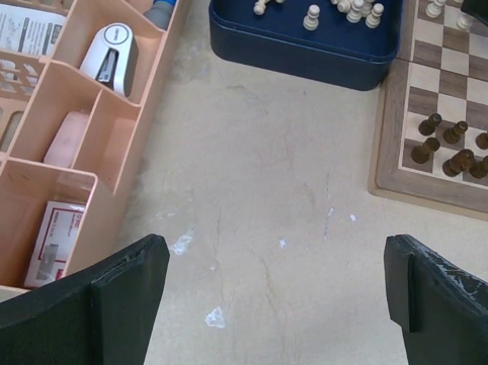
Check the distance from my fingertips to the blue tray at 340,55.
29.5 cm.

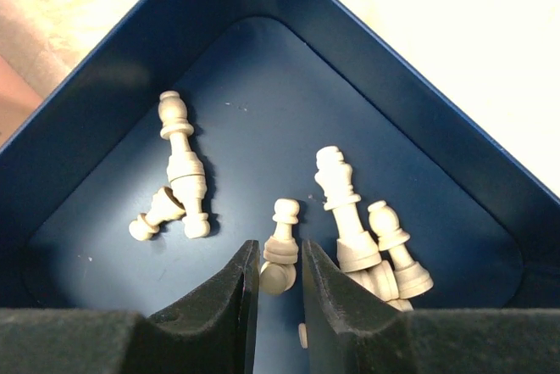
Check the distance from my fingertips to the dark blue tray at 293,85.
7.9 cm.

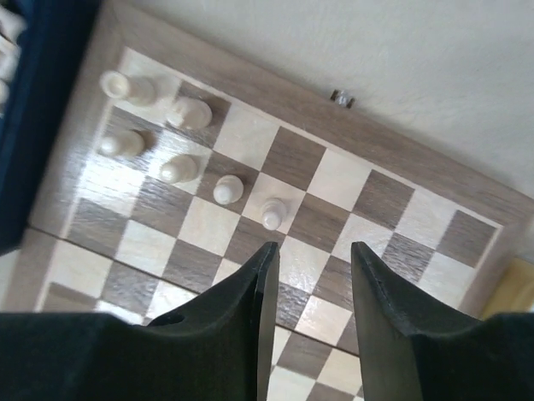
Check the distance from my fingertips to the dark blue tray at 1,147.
17.0 cm.

